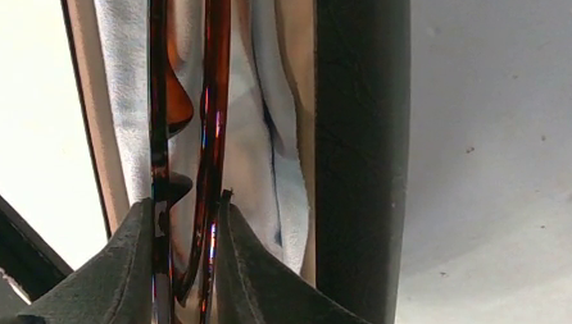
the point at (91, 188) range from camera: 8.1 inches
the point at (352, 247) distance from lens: 5.3 inches
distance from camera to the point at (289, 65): 5.2 inches
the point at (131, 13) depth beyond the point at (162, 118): 1.1 inches
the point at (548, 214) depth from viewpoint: 6.2 inches
